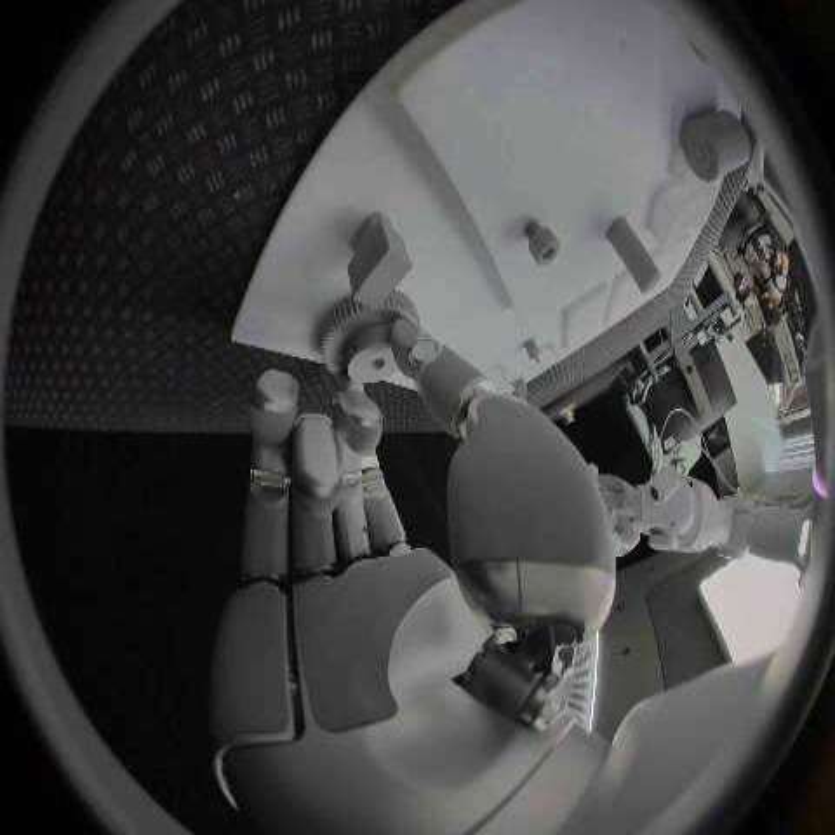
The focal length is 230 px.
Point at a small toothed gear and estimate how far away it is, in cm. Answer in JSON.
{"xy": [348, 324], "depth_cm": 11.1}
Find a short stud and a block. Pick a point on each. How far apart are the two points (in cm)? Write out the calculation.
Short stud: pixel (543, 240), depth ≈ 8.0 cm
Block: pixel (381, 254), depth ≈ 6.9 cm
Difference in the image plane ≈ 6.8 cm
Depth difference = 8.0 − 6.9 = 1.1 cm
Distance = √(difference in the image plane² + depth difference²) = √(6.8² + 1.1²) = 6.9 cm
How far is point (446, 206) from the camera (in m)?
0.084
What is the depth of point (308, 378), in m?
0.160
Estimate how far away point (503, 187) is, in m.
0.069
